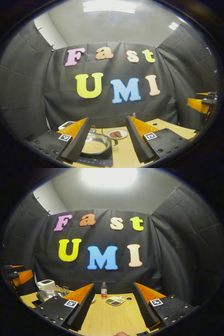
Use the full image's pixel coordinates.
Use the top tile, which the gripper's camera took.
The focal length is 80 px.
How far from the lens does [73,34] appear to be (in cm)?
166.6

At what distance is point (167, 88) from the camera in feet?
2.74

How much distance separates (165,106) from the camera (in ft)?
2.58

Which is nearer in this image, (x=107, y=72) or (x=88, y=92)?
(x=88, y=92)

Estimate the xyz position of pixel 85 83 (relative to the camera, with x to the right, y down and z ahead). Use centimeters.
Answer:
(-32.4, -1.2, 87.1)

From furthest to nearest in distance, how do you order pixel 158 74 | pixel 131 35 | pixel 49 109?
pixel 131 35 → pixel 158 74 → pixel 49 109

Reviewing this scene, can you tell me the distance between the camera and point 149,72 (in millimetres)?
979

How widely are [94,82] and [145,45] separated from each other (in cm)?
119.7

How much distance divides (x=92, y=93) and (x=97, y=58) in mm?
573

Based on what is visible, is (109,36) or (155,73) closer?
(155,73)

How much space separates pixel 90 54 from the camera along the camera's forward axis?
3.264 feet

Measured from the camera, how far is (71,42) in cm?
198.8

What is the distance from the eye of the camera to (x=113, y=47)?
1049mm

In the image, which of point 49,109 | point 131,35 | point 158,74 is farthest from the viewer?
point 131,35

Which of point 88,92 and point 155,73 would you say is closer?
point 88,92

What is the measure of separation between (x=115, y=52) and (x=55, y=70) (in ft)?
3.11

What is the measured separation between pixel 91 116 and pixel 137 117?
22.15 inches

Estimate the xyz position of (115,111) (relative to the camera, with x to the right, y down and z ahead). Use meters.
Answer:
(0.047, 0.378, 0.828)

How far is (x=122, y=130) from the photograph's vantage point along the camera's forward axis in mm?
666

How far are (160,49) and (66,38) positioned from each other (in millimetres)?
2738

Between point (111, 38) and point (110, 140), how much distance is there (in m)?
2.75

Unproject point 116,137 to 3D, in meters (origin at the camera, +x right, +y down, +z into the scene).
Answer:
(0.051, 0.564, 0.525)

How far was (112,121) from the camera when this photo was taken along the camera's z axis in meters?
0.80
